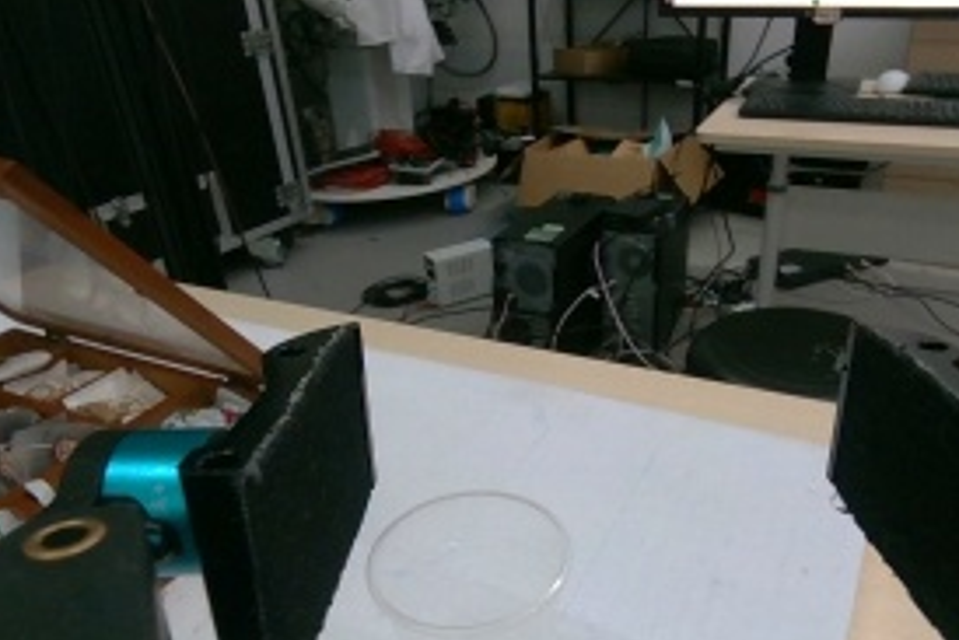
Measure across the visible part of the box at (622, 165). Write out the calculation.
Actual size ≈ 68.0 cm
Edges: (522, 168), (711, 164)
Size in the image = √((711 − 522)² + (168 − 164)²) = 189 px
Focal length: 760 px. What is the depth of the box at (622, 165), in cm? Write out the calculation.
Depth = focal length × actual size / size in the image = 760 × 68.0 / 189 = 273.4 cm
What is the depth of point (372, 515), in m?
0.429
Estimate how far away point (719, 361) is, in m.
1.026
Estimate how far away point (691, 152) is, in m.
2.716
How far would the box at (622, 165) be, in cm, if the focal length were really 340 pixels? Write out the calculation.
Depth = focal length × actual size / size in the image = 340 × 68.0 / 189 = 122.3 cm
